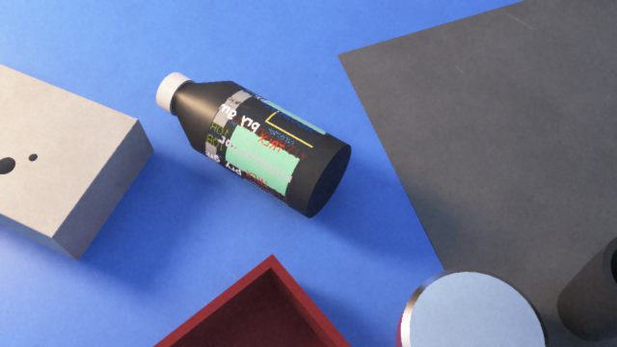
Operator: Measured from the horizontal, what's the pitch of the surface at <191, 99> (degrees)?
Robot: 35
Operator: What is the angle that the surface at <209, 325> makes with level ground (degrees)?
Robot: 90
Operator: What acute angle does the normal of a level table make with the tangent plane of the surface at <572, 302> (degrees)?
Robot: 4
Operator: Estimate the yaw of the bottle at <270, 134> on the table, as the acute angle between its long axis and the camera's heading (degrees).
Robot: 55
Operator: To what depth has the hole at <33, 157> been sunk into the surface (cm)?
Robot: 0.5
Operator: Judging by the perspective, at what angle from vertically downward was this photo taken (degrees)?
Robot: 29
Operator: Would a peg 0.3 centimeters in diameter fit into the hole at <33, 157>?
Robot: yes
